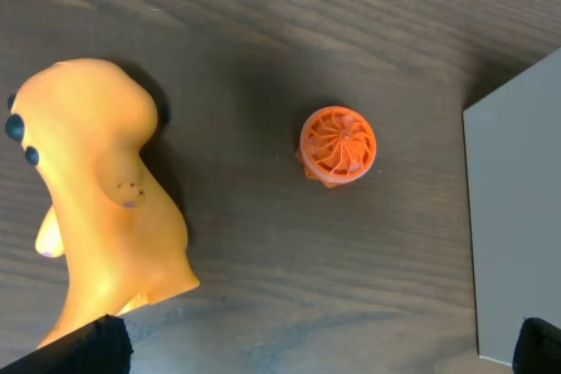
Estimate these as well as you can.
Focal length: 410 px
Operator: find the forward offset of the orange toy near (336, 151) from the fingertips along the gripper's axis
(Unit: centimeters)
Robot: 18.0
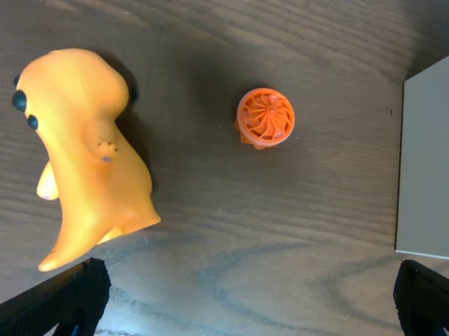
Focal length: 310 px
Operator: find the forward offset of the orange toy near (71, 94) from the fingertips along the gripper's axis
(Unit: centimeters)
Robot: 12.4
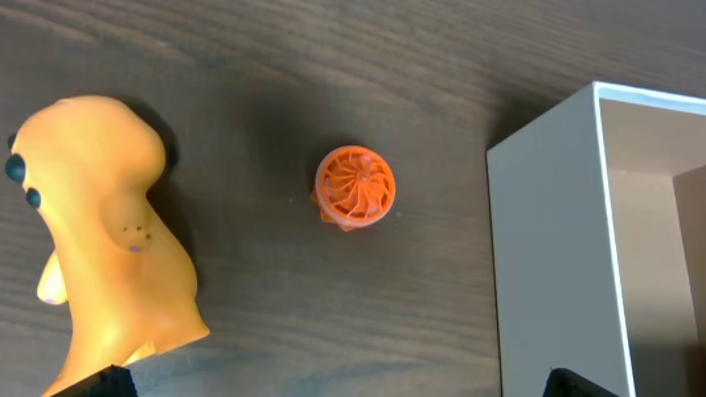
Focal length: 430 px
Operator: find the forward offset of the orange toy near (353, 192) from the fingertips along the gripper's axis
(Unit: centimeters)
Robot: 18.0
